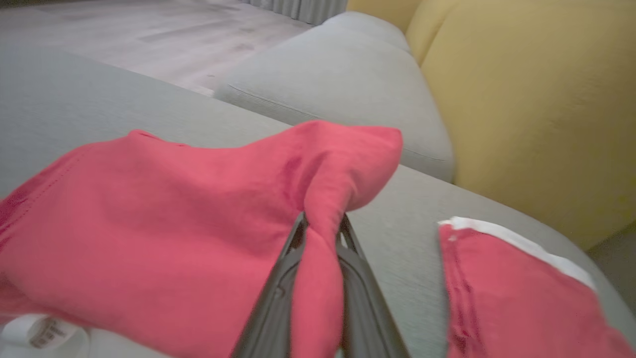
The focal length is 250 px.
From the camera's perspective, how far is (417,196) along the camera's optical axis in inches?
11.78

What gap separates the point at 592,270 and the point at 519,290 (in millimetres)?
283

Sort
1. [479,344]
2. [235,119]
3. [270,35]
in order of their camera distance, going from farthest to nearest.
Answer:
[270,35]
[235,119]
[479,344]

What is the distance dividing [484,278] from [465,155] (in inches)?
17.41

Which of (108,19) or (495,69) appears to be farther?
(108,19)

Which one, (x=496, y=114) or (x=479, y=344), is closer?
(x=479, y=344)

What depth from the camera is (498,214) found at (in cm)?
34.9

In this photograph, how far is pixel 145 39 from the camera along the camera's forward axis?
4.609 feet

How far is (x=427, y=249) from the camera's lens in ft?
0.76

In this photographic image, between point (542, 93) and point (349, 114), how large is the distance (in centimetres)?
33.1

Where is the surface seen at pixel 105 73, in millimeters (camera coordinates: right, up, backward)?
(-297, 175, -329)

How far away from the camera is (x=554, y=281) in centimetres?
20.0

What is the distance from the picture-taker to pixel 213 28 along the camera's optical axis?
1879 millimetres

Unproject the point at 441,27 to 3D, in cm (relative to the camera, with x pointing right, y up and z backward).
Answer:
(60.3, 83.7, -117.0)

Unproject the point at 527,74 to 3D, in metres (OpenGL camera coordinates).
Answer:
(0.393, 0.235, -0.445)

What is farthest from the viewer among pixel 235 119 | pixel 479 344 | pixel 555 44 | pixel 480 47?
pixel 480 47

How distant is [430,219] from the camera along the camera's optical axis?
0.884 ft

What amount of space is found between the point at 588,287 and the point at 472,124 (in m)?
0.45

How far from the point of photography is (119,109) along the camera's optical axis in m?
0.27

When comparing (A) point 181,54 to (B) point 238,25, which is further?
(B) point 238,25

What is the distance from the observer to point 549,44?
41.6cm

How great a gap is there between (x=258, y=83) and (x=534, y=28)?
0.58 m

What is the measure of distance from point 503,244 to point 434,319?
0.09 meters
